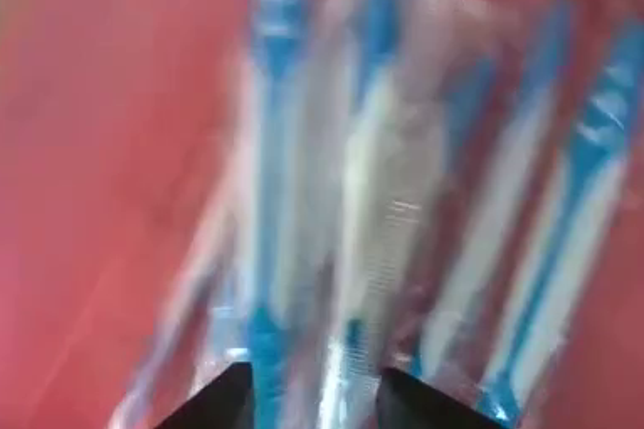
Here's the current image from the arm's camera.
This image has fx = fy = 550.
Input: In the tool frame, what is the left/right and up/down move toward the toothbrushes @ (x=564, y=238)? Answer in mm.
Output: Right by 52 mm, up by 27 mm
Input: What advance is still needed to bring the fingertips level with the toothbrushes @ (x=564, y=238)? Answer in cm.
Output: Around 1.4 cm
